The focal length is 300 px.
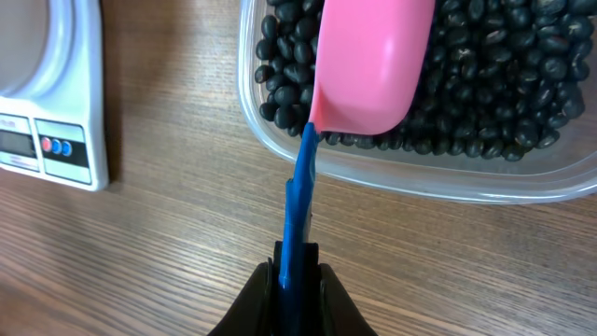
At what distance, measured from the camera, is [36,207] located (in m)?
0.335

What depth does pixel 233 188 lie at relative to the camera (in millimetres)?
239

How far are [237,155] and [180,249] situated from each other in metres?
0.107

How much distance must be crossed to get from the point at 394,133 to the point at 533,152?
0.061 meters

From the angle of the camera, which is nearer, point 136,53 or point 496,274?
point 496,274

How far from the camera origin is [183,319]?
282 millimetres

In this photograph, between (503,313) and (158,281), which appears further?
(158,281)

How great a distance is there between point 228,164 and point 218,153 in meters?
0.012

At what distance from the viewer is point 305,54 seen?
0.137 metres

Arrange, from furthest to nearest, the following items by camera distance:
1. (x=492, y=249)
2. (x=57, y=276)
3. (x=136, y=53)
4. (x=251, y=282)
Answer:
(x=57, y=276) → (x=136, y=53) → (x=492, y=249) → (x=251, y=282)

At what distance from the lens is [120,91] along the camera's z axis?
0.266 m

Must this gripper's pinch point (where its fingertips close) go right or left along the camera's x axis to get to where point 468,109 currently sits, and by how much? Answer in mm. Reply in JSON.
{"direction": "right", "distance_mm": 85}

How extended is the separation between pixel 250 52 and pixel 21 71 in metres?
0.203

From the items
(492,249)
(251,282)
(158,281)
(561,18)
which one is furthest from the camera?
(158,281)

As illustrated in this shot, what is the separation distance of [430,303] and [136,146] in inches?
10.45

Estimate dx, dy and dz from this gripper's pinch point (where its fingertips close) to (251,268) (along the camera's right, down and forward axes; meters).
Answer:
(-0.035, 0.047, 0.151)

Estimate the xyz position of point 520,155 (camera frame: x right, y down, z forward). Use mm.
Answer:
(100, -5, 133)

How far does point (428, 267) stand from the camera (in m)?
0.196

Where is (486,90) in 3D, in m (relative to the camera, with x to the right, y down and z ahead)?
(0.092, -0.037, 0.144)

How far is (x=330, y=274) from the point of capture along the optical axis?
3.24 inches

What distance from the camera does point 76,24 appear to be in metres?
0.237

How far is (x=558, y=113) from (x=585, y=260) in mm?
95

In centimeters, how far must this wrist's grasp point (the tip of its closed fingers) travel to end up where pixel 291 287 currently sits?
1.7

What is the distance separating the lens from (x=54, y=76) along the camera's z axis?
0.245 meters

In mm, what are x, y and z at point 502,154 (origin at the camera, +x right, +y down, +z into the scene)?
(95, -6, 138)

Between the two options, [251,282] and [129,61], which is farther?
[129,61]

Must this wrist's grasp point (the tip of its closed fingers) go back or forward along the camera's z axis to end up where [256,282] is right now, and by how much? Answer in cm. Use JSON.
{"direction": "back", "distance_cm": 1.8}
